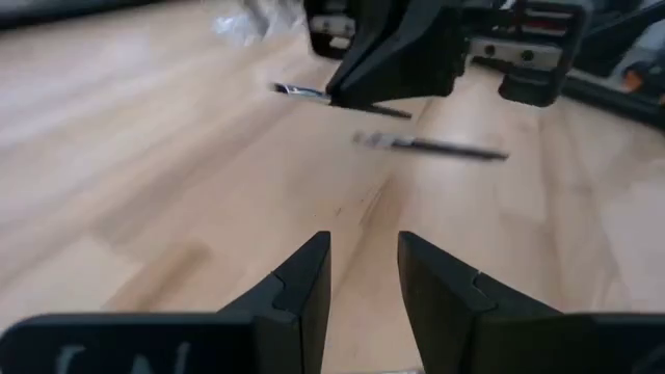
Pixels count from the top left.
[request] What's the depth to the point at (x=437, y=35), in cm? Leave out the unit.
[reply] 18.9
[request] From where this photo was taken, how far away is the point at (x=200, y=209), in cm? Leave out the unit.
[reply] 21.8
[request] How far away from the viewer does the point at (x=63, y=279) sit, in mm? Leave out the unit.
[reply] 167
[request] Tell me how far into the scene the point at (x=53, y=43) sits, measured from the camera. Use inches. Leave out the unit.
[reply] 13.1
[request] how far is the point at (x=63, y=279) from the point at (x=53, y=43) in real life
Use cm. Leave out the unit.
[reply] 29.1
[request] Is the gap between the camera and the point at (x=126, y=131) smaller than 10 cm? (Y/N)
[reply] N
